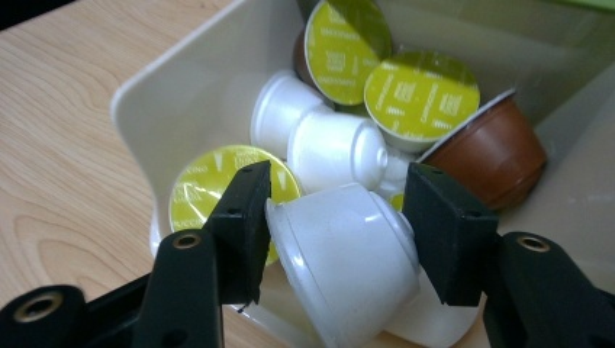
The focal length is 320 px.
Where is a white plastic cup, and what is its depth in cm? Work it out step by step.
Pixel: (338, 155)
Opposite edges: (288, 153), (384, 149)
Size in pixels = √((384 − 288)² + (153 − 149)²) = 96 px
Physical size ≈ 4.2 cm
Depth = focal length × physical size / size in pixels = 320 × 4.2 / 96 = 14.0 cm
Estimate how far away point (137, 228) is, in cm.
19.5
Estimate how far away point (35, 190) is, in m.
0.21
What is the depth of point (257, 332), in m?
0.16
